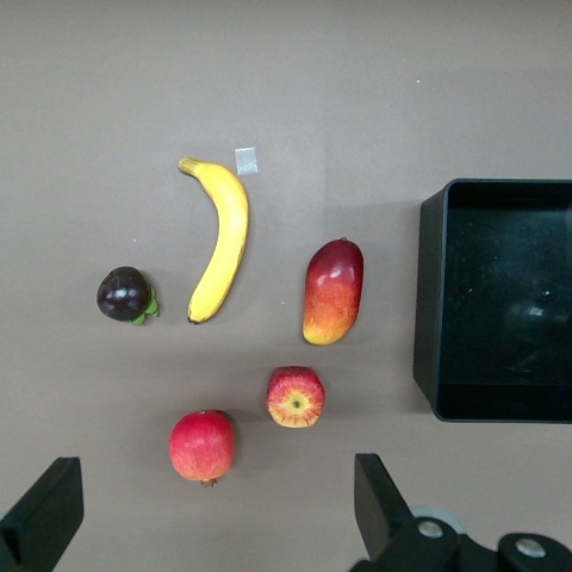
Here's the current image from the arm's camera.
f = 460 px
> Grasp planning: width of the small dark purple fruit? (in millimeters) Answer in JSON.
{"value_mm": 59}
> How wide is the apple at (296, 387), for grasping purposes? (in millimeters) Answer in JSON.
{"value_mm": 63}
> Q: distance between the apple at (296, 387) and the small dark purple fruit at (125, 298)? (in millimeters) Answer in JSON.
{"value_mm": 211}
